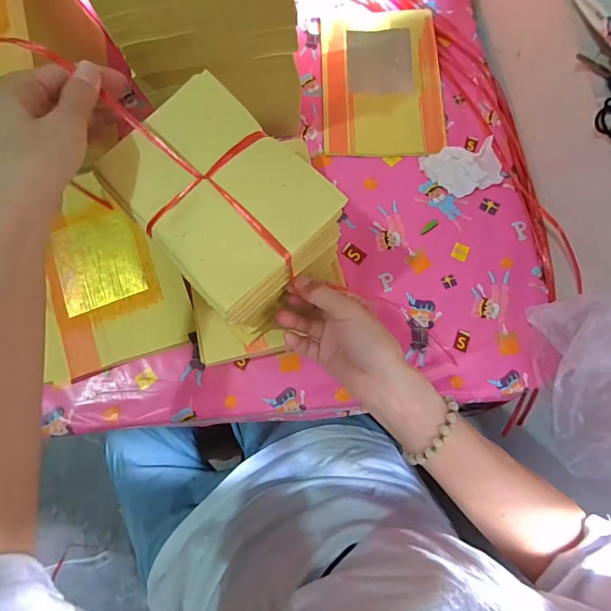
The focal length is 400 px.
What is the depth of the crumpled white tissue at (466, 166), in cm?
50.7
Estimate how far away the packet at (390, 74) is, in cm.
55.5
